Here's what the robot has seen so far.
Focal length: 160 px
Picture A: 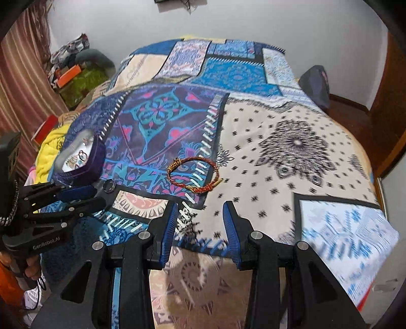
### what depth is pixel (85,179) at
187 mm

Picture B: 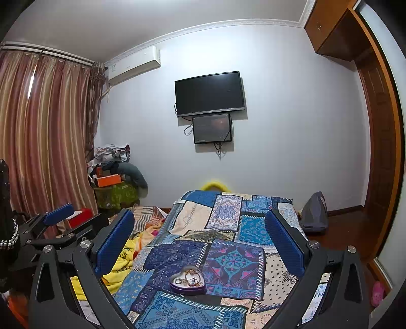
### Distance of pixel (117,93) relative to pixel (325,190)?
3028 mm

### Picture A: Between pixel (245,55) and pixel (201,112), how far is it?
472 mm

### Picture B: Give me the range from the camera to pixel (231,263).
418 mm

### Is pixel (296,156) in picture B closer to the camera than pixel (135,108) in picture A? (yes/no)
no

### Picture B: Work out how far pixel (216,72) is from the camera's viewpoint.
1496 mm

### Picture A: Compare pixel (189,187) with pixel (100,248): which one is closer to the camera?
pixel (100,248)

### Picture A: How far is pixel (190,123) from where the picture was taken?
217 mm

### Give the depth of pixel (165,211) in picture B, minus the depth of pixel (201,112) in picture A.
1017 mm

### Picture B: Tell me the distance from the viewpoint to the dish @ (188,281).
349 mm

